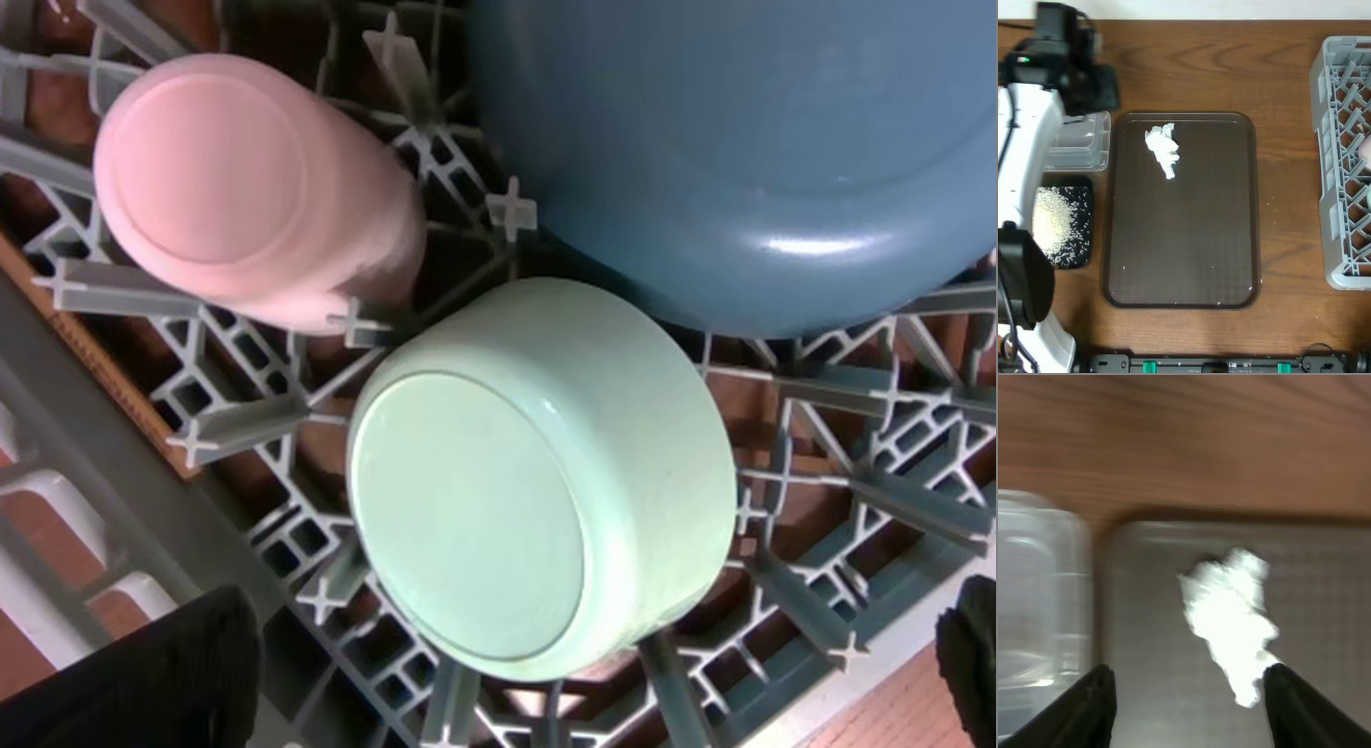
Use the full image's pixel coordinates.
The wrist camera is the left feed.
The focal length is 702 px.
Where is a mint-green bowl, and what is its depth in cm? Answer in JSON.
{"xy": [543, 498], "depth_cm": 17.1}
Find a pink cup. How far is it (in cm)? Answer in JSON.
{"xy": [253, 185], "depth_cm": 16.2}
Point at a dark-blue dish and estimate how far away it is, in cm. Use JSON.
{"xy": [790, 130], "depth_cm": 18.5}
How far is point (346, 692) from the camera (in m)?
0.278
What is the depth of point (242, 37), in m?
0.253
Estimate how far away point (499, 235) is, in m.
0.255
